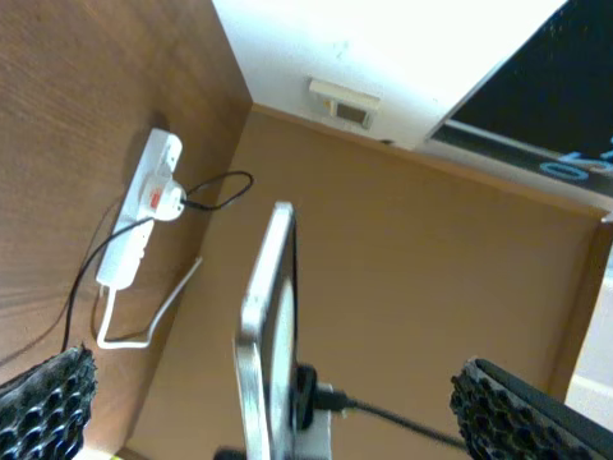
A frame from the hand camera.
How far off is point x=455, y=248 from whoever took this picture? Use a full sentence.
From the viewpoint of this photo, point x=455, y=248 is 87 centimeters away.

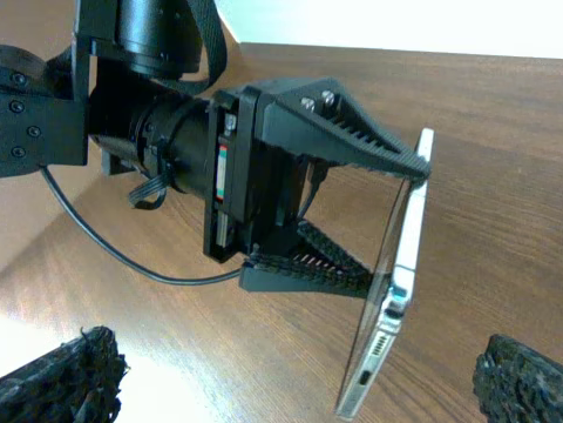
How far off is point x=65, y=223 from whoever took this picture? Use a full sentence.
From the viewpoint of this photo, point x=65, y=223 is 82 centimeters away.

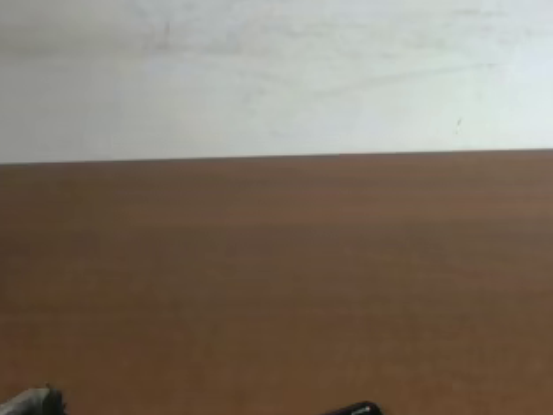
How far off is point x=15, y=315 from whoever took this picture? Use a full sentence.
From the viewpoint of this photo, point x=15, y=315 is 41 centimeters away.

